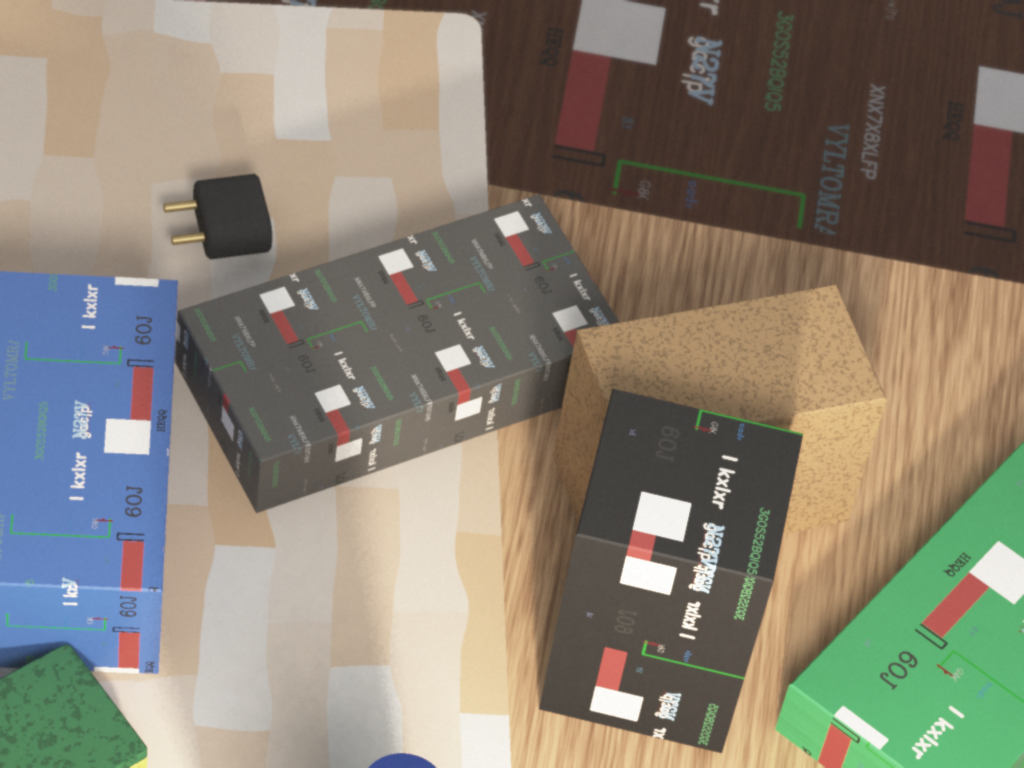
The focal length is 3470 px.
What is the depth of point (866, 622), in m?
1.441
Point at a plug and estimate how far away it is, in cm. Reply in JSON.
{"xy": [227, 217], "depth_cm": 155.3}
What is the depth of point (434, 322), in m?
1.507
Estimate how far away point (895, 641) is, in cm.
143.7
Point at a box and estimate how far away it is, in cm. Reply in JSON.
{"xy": [670, 570], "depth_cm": 134.4}
